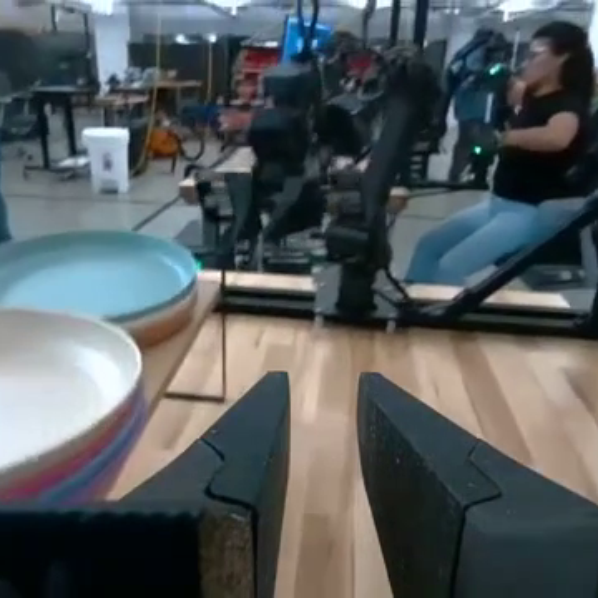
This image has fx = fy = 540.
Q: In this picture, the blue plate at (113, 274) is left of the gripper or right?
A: left
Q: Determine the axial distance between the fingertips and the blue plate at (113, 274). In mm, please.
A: 393 mm
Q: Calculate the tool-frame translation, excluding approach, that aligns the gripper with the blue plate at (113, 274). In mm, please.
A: 171 mm to the left, 94 mm down
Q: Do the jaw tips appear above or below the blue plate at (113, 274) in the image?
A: below
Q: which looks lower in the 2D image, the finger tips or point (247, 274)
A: the finger tips
